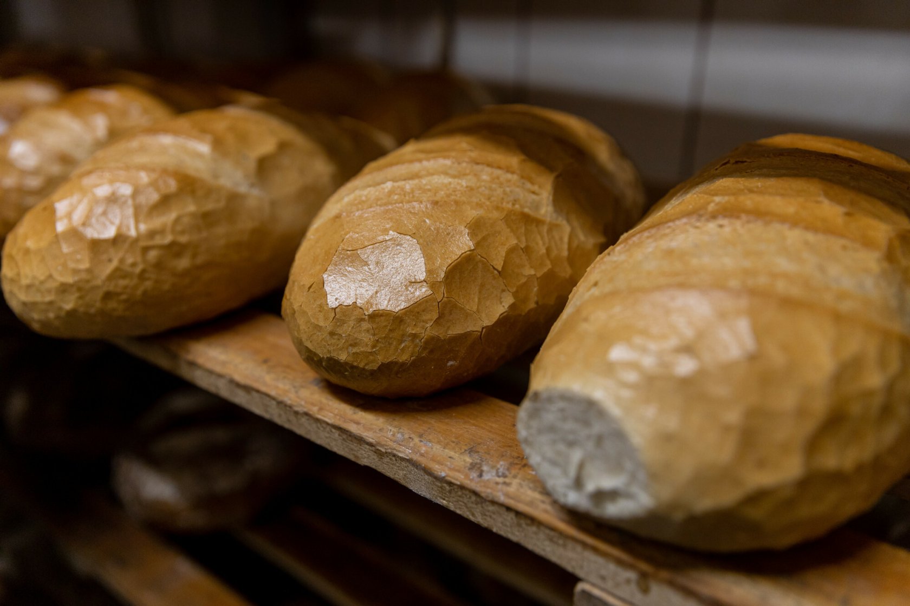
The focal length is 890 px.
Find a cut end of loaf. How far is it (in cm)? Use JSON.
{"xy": [583, 454], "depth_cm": 35.1}
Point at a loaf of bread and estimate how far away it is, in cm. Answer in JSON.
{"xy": [455, 250], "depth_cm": 45.0}
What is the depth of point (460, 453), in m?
0.42
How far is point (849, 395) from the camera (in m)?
0.33
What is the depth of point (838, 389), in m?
0.33
